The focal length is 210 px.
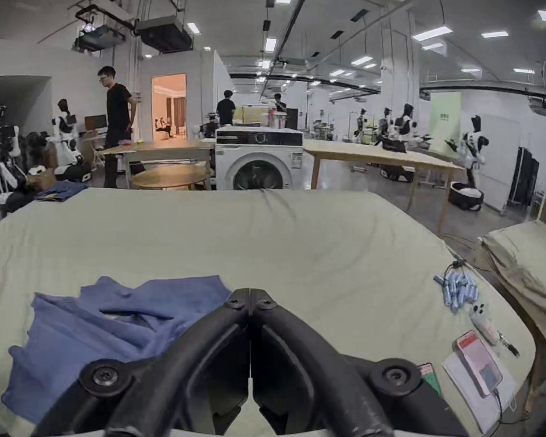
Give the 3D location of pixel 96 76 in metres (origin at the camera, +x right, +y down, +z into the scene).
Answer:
(-4.638, -3.708, 3.272)

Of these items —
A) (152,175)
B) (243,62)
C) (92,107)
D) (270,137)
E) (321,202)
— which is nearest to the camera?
(321,202)

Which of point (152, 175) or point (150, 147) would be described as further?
point (152, 175)

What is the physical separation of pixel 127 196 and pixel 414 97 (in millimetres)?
7212

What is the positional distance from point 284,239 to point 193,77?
20.561 feet

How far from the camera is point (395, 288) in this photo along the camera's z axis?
17.72 inches

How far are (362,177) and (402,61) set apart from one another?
14.172 ft

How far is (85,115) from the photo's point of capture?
131.48 inches

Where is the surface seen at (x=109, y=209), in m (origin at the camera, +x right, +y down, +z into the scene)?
(-0.688, -0.023, 0.702)

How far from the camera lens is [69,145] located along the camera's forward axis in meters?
2.22

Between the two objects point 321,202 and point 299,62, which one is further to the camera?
point 299,62

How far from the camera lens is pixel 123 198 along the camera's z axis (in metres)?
0.82

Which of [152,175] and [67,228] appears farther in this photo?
[152,175]

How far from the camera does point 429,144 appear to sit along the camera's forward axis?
337.1 centimetres

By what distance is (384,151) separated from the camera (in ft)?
5.50

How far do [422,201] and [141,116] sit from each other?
7.25m

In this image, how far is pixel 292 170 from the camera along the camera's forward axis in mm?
1396

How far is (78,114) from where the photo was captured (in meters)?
3.09

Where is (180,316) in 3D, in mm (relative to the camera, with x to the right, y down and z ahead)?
(-165, 187, 338)

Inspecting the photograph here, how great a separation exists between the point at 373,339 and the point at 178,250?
1.673ft

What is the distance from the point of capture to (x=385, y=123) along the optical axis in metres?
4.39

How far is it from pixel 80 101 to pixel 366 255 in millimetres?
6208

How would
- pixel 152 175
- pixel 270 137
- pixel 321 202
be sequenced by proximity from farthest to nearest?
1. pixel 152 175
2. pixel 270 137
3. pixel 321 202
